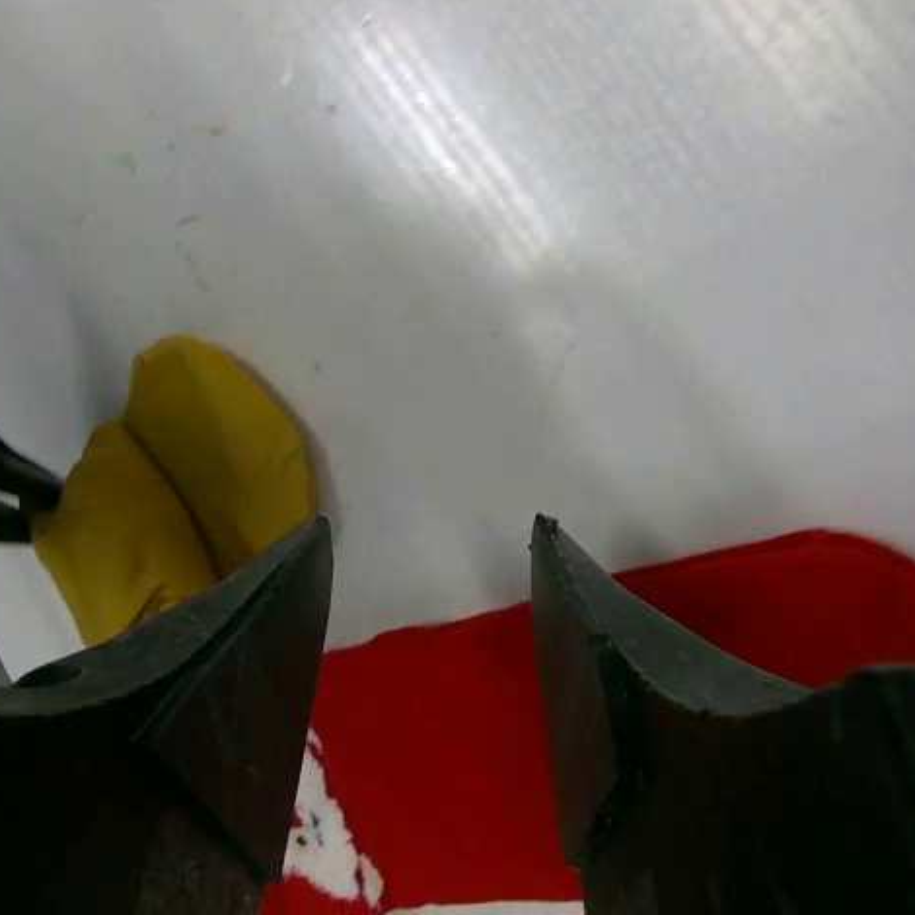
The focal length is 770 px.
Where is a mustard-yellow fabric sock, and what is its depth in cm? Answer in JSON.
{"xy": [121, 549], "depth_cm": 21.4}
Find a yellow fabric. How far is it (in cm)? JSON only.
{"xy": [182, 487], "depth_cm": 23.6}
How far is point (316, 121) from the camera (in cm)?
19.7
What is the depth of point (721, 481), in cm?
16.3
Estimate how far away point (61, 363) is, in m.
0.271
